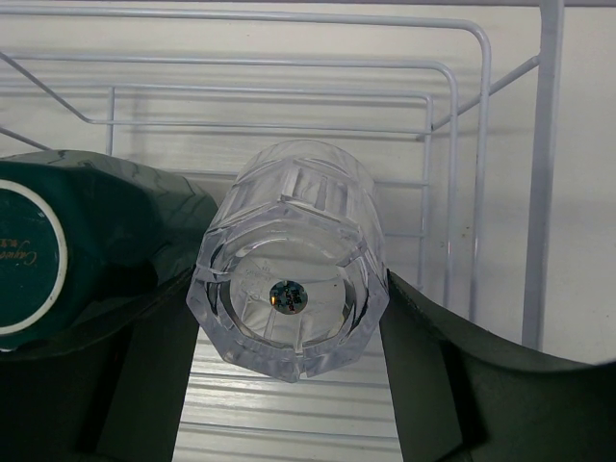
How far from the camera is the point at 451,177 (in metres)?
0.24

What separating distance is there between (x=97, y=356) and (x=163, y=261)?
0.08 metres

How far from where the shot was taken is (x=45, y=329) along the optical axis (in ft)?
0.37

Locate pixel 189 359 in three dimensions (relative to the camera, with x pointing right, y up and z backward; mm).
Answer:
(-41, -44, -130)

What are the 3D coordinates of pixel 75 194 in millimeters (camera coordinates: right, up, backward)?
(-71, 12, -114)

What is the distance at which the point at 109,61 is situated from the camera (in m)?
0.25

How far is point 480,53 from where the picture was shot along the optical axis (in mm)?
237

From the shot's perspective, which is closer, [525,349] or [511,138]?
[525,349]

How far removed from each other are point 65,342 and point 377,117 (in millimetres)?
213

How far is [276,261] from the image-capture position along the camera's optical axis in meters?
0.12

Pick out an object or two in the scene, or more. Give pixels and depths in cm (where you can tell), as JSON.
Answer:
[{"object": "rack wires", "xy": [452, 125]}, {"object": "clear glass tumbler", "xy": [289, 241]}, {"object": "dark green mug", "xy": [58, 250], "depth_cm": 11.0}]

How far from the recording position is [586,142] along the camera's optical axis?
0.23 metres

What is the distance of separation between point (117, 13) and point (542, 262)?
11.33 inches

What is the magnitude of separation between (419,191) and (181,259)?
0.15m

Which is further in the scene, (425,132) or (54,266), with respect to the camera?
(425,132)

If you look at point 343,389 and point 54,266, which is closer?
point 54,266

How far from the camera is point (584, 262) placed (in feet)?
0.76

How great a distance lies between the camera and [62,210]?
11.1cm
